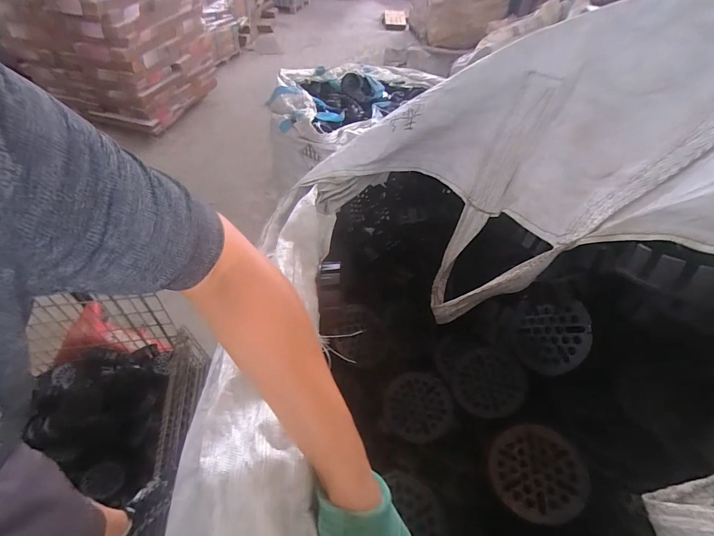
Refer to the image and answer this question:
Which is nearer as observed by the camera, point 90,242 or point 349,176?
point 90,242

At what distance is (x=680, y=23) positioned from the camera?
54.0 centimetres

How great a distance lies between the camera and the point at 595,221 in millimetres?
479

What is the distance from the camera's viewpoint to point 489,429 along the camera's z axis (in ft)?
2.018

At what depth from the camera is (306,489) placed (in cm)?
32.8

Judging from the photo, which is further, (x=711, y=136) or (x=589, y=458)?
(x=589, y=458)

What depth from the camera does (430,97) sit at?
72.3cm

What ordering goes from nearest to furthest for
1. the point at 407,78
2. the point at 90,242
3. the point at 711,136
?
the point at 90,242 < the point at 711,136 < the point at 407,78

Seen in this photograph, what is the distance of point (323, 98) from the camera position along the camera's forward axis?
1923 millimetres

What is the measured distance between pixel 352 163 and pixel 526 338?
20.60 inches

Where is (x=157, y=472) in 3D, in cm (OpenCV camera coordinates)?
(-65.2, 66.3, 109.4)

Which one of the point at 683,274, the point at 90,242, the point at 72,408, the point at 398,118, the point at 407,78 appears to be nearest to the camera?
the point at 90,242

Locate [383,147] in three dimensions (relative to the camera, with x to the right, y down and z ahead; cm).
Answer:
(6.1, -28.0, 78.8)

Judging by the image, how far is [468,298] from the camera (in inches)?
23.45

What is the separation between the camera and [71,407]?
1.227 meters

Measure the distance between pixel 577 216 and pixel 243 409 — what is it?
54.1cm

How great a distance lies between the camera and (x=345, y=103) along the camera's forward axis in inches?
74.26

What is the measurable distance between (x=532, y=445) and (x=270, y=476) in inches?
17.09

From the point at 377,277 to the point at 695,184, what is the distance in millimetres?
633

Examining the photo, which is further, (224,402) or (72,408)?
(72,408)

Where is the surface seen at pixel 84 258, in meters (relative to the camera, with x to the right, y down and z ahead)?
(-0.171, -0.006, 0.209)

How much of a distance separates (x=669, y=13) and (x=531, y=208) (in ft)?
1.146

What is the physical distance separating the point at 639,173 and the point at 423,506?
0.564m
